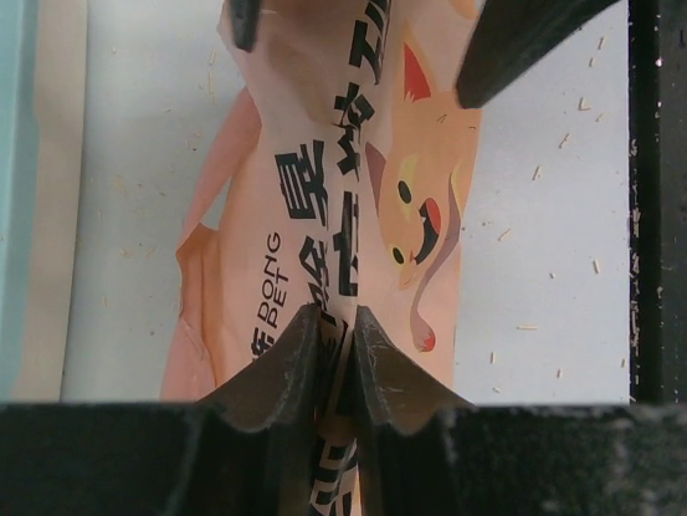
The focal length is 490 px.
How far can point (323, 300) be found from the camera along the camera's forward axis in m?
0.129

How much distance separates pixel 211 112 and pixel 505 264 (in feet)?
0.668

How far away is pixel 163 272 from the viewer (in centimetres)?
30.3

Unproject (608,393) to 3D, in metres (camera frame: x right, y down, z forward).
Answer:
(0.157, 0.080, 0.287)

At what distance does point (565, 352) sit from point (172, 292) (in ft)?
0.794

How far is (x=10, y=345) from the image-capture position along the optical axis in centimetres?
21.7

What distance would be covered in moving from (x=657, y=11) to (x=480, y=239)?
172 mm

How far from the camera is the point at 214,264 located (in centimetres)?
19.1

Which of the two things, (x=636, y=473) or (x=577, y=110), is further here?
(x=577, y=110)

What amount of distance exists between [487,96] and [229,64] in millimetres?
225

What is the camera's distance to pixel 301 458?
3.40 inches

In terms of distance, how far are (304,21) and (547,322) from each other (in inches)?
9.14

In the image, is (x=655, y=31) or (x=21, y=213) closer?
(x=21, y=213)

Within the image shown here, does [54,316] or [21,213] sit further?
[54,316]

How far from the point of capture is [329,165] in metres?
0.124

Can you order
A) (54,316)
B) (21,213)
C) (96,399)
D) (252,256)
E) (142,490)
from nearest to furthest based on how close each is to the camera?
(142,490) → (252,256) → (21,213) → (54,316) → (96,399)

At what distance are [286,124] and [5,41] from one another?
170 mm

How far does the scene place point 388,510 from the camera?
0.062 metres

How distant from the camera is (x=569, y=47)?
0.292 metres

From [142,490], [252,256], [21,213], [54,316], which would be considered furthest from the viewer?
[54,316]

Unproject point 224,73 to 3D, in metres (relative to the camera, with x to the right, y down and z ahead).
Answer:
(-0.075, -0.116, 0.303)

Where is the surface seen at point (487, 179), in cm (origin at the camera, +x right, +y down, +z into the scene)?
(8.7, -4.7, 29.3)

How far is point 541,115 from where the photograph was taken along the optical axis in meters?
0.292
